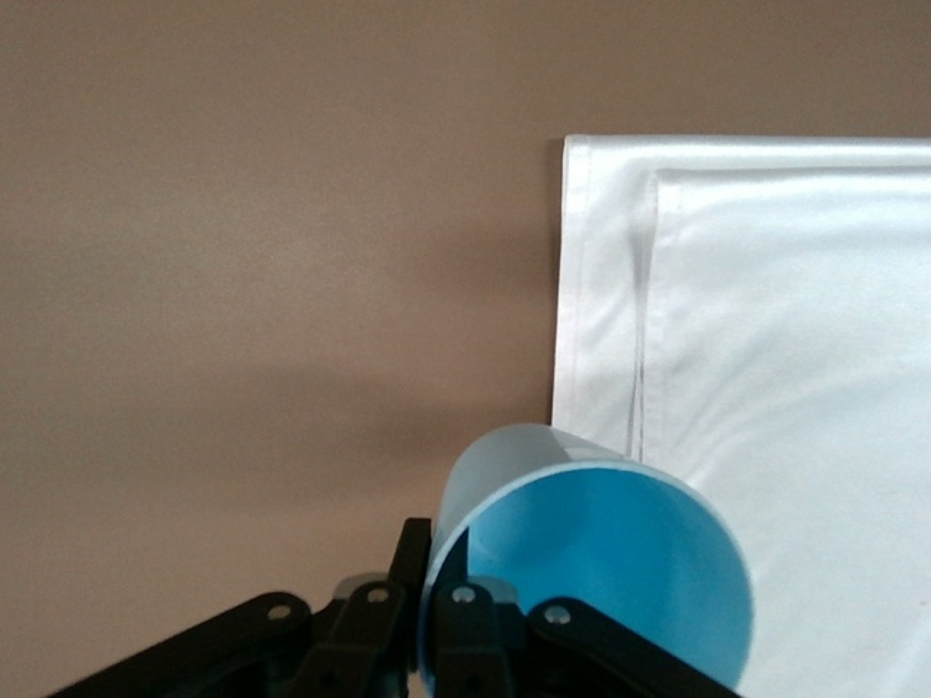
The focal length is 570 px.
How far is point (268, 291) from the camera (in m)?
0.277
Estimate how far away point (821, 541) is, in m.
0.305
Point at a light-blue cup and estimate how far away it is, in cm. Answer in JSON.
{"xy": [563, 516], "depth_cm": 20.7}
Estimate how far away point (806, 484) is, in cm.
29.9
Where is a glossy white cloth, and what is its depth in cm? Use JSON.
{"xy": [745, 348], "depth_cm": 28.6}
